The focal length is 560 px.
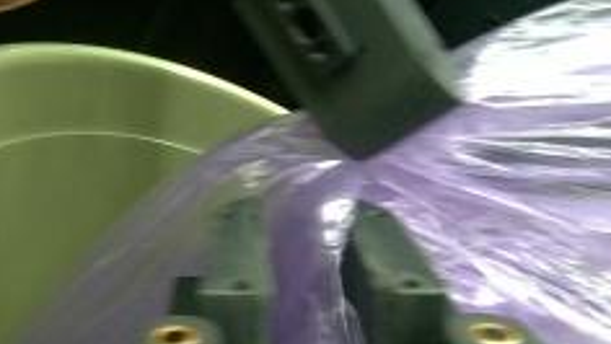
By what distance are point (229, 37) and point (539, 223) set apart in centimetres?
151.3

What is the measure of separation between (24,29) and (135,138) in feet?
3.848

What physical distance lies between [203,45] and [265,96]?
0.247m

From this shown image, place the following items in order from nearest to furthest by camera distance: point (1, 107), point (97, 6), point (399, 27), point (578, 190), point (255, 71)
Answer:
1. point (399, 27)
2. point (578, 190)
3. point (1, 107)
4. point (97, 6)
5. point (255, 71)

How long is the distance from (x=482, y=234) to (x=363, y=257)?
49mm

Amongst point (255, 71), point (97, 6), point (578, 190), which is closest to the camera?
point (578, 190)

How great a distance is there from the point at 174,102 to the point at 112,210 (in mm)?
49

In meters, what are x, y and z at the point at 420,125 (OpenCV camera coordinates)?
(0.020, -0.008, 0.101)

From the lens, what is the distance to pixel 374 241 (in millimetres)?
84

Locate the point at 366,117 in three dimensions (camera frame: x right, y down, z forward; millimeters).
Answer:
(11, -10, 103)

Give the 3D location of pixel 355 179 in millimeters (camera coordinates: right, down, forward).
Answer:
(10, 2, 115)

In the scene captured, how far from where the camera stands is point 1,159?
179 mm

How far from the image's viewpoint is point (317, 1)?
97 millimetres

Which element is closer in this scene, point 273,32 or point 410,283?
point 410,283

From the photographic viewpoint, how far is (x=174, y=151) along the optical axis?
0.739 feet

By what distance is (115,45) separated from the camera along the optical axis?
4.520ft

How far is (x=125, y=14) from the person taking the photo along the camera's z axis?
135.0 cm

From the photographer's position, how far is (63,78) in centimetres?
18.7

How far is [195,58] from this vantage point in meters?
1.533

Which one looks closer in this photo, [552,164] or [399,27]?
[399,27]

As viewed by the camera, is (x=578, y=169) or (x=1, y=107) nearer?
(x=578, y=169)

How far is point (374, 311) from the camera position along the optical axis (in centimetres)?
7.4

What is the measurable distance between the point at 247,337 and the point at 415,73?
5.3 centimetres
